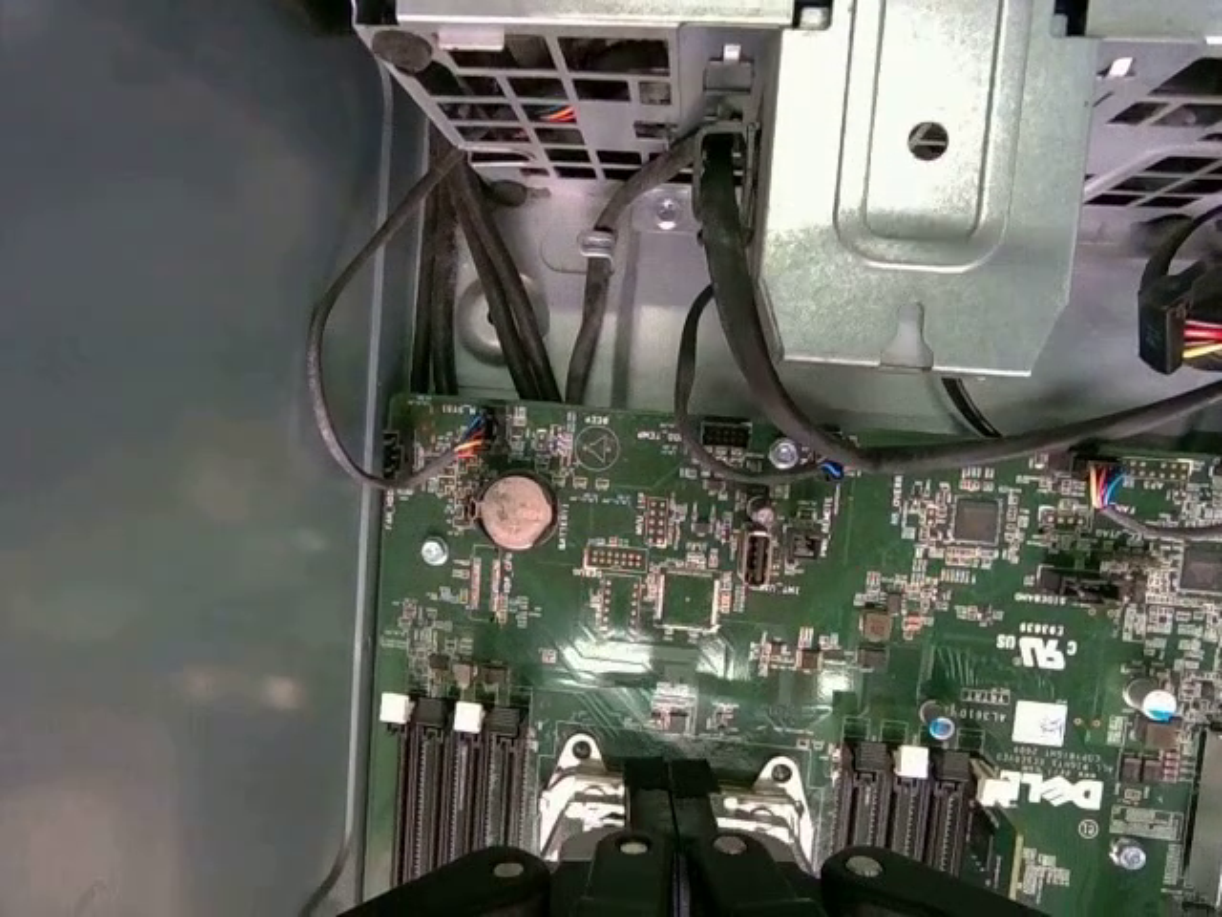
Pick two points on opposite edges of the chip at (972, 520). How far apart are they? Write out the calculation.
Real size: about 1.2 cm
Edges: (952, 519), (1000, 523)
Size in pixels = sqrt((1000 - 952)^2 + (523 - 519)^2) = 48 px
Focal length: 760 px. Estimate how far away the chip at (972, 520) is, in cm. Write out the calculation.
Distance = focal length * real size / size in pixels = 760 * 1.2 / 48 = 19.0 cm
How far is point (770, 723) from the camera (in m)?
0.21
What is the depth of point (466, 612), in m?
0.21
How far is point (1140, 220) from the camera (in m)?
0.20
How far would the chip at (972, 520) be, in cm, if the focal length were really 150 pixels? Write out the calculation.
Distance = focal length * real size / size in pixels = 150 * 1.2 / 48 = 3.8 cm
